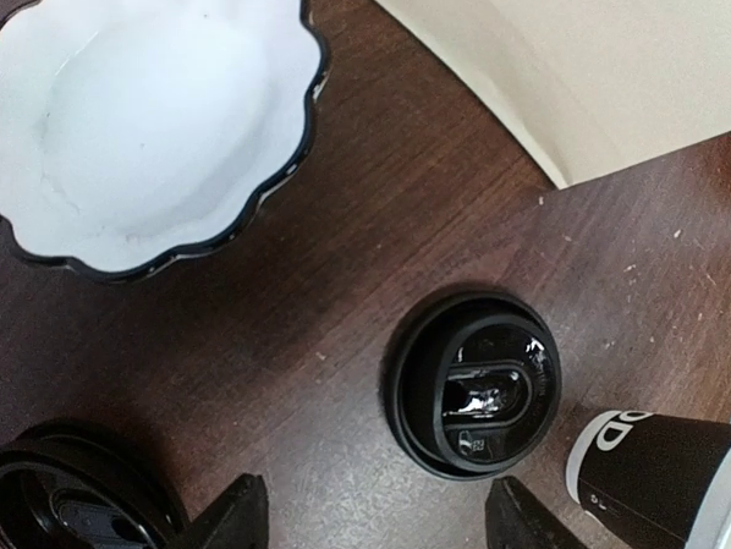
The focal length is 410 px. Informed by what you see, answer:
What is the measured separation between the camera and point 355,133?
0.572 ft

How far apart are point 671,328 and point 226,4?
309 mm

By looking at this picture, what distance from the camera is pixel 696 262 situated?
22.9 cm

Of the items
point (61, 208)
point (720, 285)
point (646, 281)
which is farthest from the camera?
point (720, 285)

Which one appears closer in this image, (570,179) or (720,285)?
(570,179)

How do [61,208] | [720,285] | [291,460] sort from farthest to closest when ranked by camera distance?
1. [720,285]
2. [291,460]
3. [61,208]

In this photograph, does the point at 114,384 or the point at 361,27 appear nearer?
the point at 114,384

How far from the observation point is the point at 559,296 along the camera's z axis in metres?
0.195

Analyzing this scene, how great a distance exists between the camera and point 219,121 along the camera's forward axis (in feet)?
0.498

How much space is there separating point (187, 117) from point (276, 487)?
15.9cm

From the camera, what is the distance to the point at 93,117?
13.9cm

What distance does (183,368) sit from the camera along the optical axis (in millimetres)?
153

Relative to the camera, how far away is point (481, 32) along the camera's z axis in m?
0.152

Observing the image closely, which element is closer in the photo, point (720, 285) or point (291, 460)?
point (291, 460)

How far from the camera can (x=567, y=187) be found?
0.200 m

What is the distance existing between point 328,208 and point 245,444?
105mm

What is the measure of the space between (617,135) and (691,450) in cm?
13.6

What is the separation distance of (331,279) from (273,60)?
92 millimetres

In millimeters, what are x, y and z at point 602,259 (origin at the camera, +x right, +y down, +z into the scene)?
(132, -9, 204)

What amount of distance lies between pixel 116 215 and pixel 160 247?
4.4 centimetres

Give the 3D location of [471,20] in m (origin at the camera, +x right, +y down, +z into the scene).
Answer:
(0.045, -0.109, 0.150)

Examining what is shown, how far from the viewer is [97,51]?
0.454 ft

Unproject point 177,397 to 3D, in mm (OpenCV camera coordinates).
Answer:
(-77, 50, 151)
